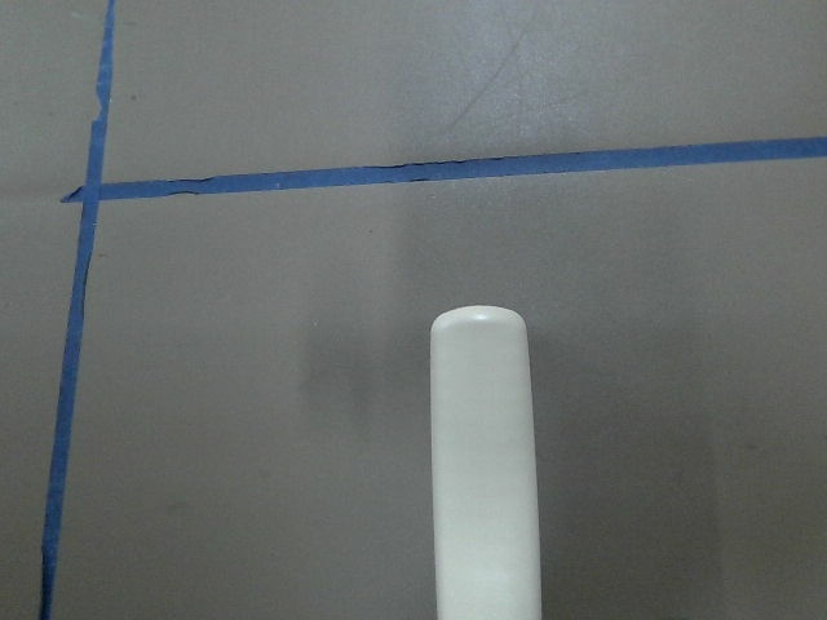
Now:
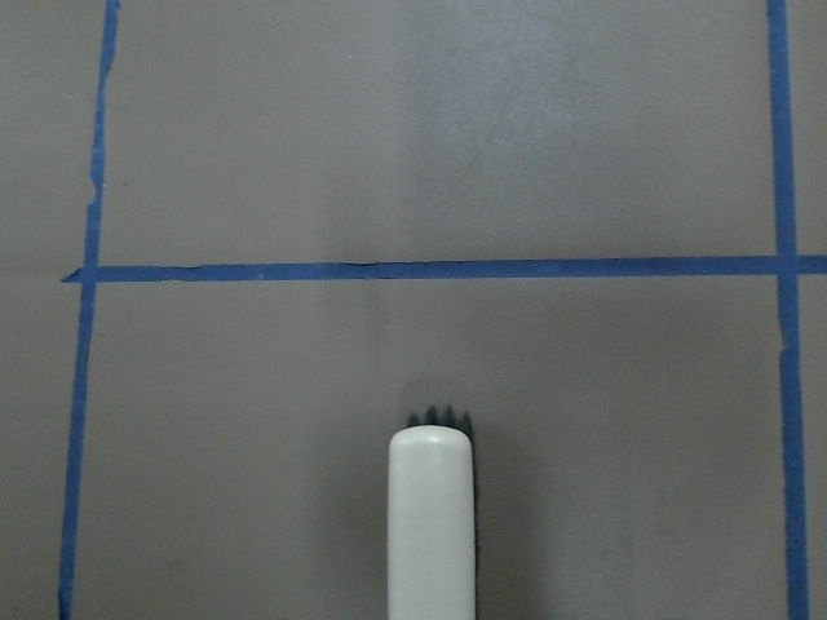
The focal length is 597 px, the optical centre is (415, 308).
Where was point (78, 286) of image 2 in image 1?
[78, 205]
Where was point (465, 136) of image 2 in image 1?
[500, 30]
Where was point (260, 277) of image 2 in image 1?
[278, 185]
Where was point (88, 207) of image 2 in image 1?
[92, 124]
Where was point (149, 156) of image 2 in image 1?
[159, 69]
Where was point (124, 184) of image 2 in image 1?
[132, 98]
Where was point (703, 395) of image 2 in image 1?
[779, 288]
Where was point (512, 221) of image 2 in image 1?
[554, 113]
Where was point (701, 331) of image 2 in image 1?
[771, 218]
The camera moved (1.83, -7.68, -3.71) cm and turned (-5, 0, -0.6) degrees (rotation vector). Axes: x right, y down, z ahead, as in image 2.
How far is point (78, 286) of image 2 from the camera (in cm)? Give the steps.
Same point in image 1: (78, 205)
Lens distortion: small
Without the rotation = (78, 205) rotated by (5, 0, 0.6) degrees = (73, 147)
Disparity in y = 147 - 286 = -139 px
Pixels from centre = 147 - 308 = -161 px
Depth = (focal length × move down - pixels from centre × move ahead) / disparity = (597 × (-7.68) - (-161) × (-3.71)) / (-139) = (-4584.96 - 597.31) / (-139) = -5182.27 / (-139) = 37.3 cm
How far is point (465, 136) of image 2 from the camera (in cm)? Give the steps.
Same point in image 1: (500, 30)
Lens distortion: small
Without the rotation = (500, 30) rotated by (5, 0, 0.6) degrees = (507, -35)
Disparity in y = -35 - 136 = -171 px
Pixels from centre = -35 - 308 = -343 px
Depth = (focal length × move down - pixels from centre × move ahead) / disparity = (597 × (-7.68) - (-343) × (-3.71)) / (-171) = (-4584.96 - 1272.53) / (-171) = -5857.49 / (-171) = 34.3 cm
